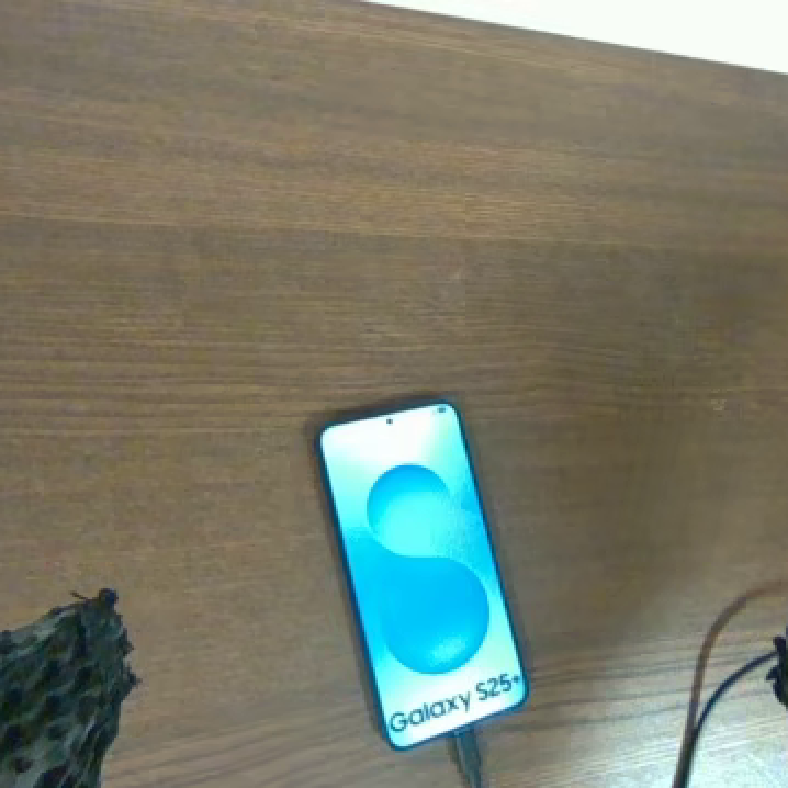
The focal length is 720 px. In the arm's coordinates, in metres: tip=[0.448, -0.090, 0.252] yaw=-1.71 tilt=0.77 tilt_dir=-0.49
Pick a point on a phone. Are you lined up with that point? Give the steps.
Phone: at (404, 492)
Going straight down, the gripper lands at: (281, 600)
Gap right in the image ≈ 0.055 m
Gap up in the image ≈ 0.052 m
Image right, in the arm's axes = (cos(yaw), sin(yaw)) = (cos(-1.71), sin(-1.71)) = (-0.139, -0.990)
Image up, in the arm's axes = (-sin(yaw), cos(yaw)) = (0.990, -0.139)
Move = gap right × image right + gap up × image up = 0.055 × (-0.139, -0.990) + 0.052 × (0.990, -0.139) = (0.044, -0.062) m
New position = tip + move = (0.448, -0.090) + (0.044, -0.062) = (0.492, -0.152) m
Distance to move = √(0.044² + (-0.062)²) = 0.076 m
Lined up (within 0.02 m)? 0.076 ≥ 0.02, so no
